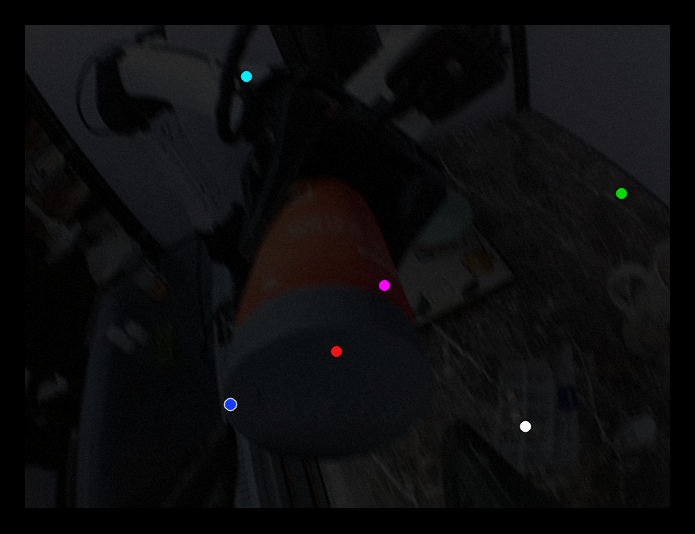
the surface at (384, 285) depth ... 3.2 inches
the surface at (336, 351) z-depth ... 2.6 inches
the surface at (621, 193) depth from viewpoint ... 18.7 inches
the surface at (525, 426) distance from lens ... 12.8 inches
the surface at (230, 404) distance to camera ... 2.9 inches
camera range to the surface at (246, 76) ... 10.6 inches
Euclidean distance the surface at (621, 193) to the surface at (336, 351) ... 26.6 inches
